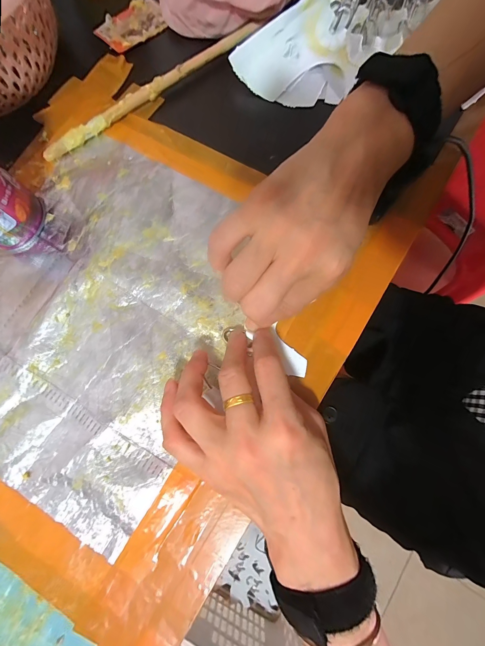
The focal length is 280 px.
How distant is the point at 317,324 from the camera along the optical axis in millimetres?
234

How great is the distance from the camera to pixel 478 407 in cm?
22.3

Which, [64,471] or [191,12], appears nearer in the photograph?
[64,471]

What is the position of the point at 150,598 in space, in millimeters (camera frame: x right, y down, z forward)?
(-62, 185, 191)

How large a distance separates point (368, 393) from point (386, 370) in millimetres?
38

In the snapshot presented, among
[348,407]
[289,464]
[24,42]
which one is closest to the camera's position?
[289,464]

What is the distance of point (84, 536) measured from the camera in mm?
199

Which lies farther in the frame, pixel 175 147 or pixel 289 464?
pixel 175 147

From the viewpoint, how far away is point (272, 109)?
0.29m

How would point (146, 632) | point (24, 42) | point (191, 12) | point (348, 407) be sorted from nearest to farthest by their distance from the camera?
point (146, 632) < point (24, 42) < point (191, 12) < point (348, 407)

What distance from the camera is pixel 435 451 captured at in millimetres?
272

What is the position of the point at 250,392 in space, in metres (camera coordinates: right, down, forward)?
(0.005, 0.043, 0.177)

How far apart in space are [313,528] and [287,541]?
0.02 meters

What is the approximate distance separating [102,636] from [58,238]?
301 millimetres

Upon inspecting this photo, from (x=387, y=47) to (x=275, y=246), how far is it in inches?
10.52

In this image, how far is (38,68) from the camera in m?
0.27

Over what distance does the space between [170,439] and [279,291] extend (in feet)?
0.37

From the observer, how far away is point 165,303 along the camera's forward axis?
0.793 feet

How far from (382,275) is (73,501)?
0.979ft

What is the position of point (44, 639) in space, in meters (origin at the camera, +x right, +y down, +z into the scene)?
(-0.129, 0.206, 0.186)

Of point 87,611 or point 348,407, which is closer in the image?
point 87,611

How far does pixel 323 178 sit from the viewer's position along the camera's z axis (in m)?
0.17

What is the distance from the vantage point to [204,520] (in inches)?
8.20
